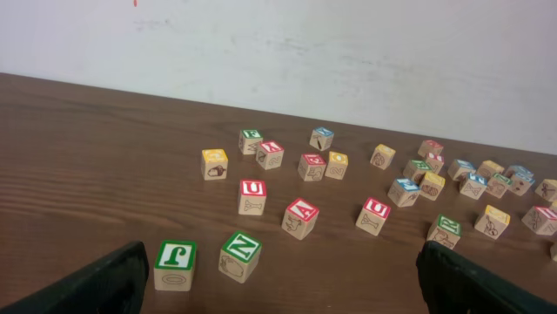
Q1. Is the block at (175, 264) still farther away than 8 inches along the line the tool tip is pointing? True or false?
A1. False.

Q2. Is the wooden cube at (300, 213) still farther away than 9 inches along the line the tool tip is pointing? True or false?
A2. False.

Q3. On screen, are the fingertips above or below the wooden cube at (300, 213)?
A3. Below.

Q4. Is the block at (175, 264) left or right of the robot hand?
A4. Left.

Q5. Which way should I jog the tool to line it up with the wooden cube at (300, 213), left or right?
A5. Right.

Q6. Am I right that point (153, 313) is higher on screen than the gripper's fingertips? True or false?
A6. False.

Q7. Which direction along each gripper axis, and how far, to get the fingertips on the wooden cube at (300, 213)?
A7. 0.9 inches to the right; 4.9 inches down; 7.4 inches forward.

